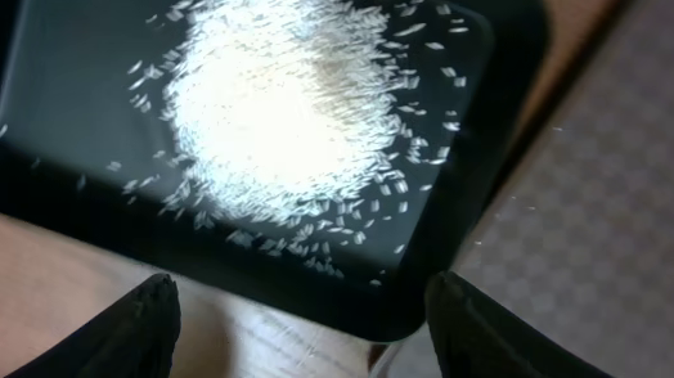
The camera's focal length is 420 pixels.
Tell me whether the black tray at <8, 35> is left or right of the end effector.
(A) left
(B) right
(A) left
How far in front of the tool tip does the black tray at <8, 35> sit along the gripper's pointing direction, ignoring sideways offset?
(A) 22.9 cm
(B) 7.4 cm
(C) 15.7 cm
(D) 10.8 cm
(C) 15.7 cm
